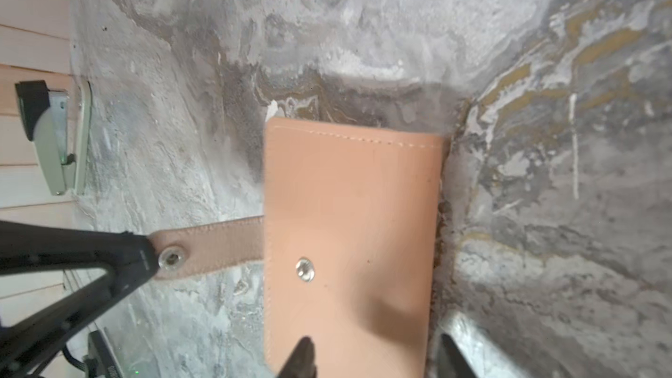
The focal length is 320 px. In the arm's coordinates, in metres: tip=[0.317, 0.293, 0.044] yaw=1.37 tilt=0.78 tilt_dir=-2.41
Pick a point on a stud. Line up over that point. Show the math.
Stud: pixel (304, 271)
Where the gripper would land: (390, 339)
Error right in the image ≈ -0.037 m
Error up in the image ≈ 0.015 m
Image right, in the arm's axes = (cos(yaw), sin(yaw)) = (cos(1.37), sin(1.37)) = (0.199, 0.980)
Image up, in the arm's axes = (-sin(yaw), cos(yaw)) = (-0.980, 0.199)
Move = error right * image right + error up * image up = -0.037 * (0.199, 0.980) + 0.015 * (-0.980, 0.199) = (-0.022, -0.033) m
New position = tip + move = (0.317, 0.293) + (-0.022, -0.033) = (0.295, 0.260) m
Distance to move = sqrt((-0.022)^2 + (-0.033)^2) = 0.040 m
Lined up before the move (within 0.02 m)? 0.040 >= 0.02, so no
